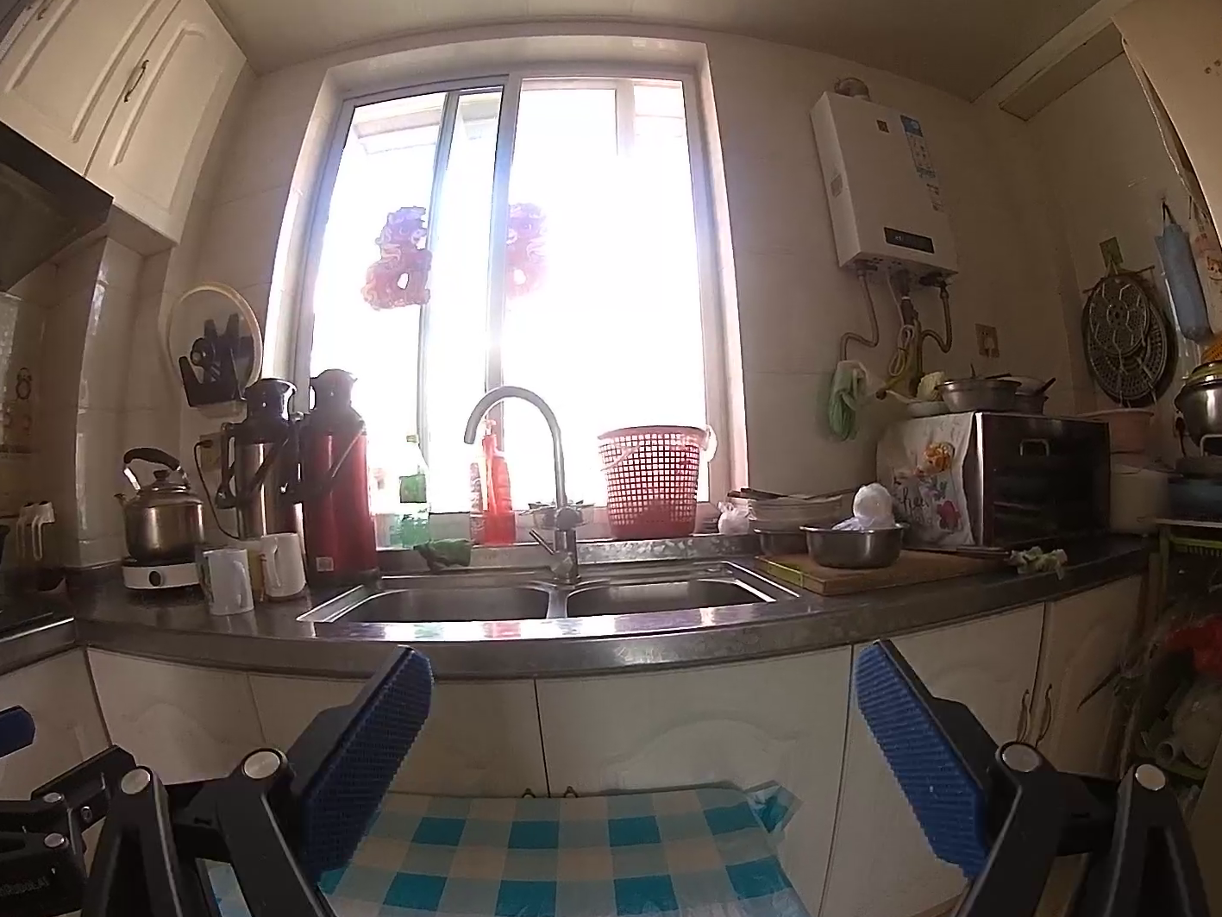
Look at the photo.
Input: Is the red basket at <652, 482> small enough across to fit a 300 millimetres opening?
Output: yes
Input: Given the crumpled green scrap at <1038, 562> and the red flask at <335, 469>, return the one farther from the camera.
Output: the red flask
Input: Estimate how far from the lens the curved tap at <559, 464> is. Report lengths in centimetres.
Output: roughly 96.8 centimetres
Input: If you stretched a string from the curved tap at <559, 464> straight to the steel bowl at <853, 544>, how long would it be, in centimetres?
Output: roughly 53.3 centimetres
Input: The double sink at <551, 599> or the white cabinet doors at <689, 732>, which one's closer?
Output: the white cabinet doors
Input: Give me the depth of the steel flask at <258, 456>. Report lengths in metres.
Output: roughly 0.837 metres
